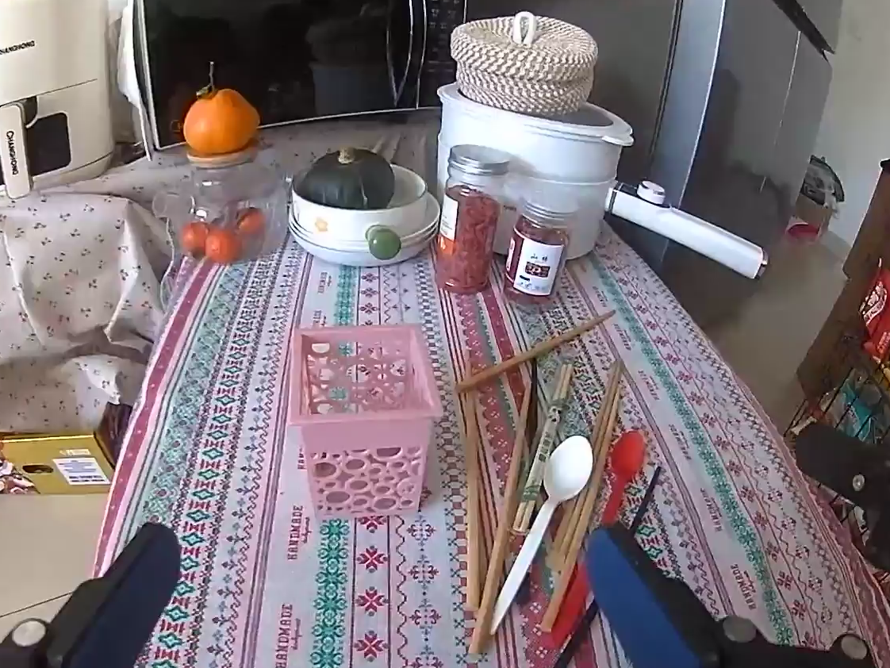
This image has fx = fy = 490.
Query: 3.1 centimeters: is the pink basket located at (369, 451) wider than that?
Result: Yes
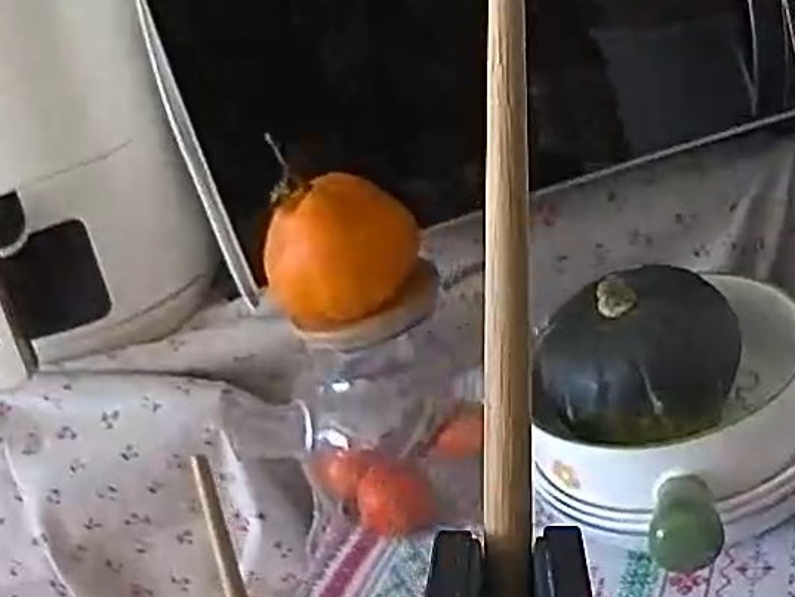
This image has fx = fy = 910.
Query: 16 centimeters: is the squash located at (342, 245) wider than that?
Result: No
